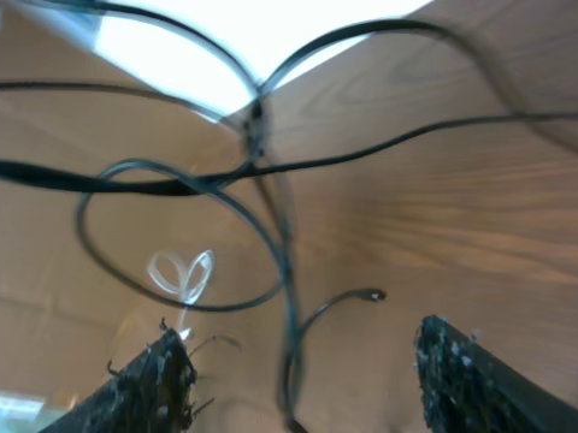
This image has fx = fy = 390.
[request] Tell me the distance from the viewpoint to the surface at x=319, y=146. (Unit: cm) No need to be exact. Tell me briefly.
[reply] The distance between the lens and the surface at x=319, y=146 is 57 centimetres.
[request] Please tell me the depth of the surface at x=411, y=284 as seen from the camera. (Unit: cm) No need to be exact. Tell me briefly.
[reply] The surface at x=411, y=284 appears at a camera distance of 34 centimetres.
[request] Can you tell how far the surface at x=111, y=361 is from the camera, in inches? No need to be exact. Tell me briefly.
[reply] In camera coordinates, the surface at x=111, y=361 has a depth of 38 inches.
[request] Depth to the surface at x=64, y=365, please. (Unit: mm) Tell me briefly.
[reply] From where the picture was taken, the surface at x=64, y=365 is about 915 millimetres away.
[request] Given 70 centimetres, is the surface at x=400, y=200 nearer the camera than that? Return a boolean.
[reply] True
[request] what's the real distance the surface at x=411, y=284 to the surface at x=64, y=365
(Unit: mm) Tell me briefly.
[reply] A string stretched from the surface at x=411, y=284 to the surface at x=64, y=365 would measure 905 millimetres.
